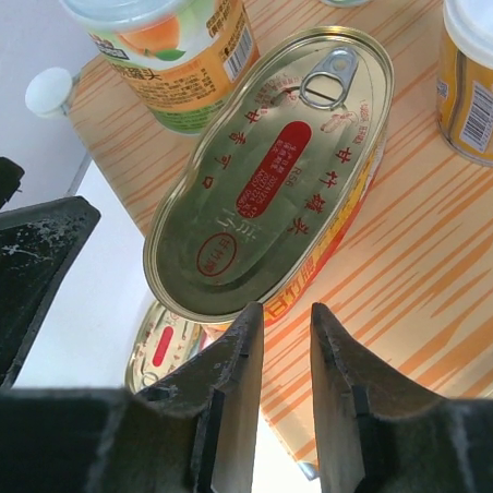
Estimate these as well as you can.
Prompt: Can u tell how long the tin at x=280, y=169 is
[A] 14.4 centimeters
[B] 71.3 centimeters
[C] 41.8 centimeters
[D] 24.6 centimeters
Response: A

Prompt: the tin at x=280, y=169 how wide
[A] 7.7 centimeters
[B] 0.8 centimeters
[C] 1.7 centimeters
[D] 3.7 centimeters
Response: A

Prompt: i need the depth for the tin at x=280, y=169
[A] 6.9 centimeters
[B] 18.0 centimeters
[C] 11.1 centimeters
[D] 4.2 centimeters
Response: B

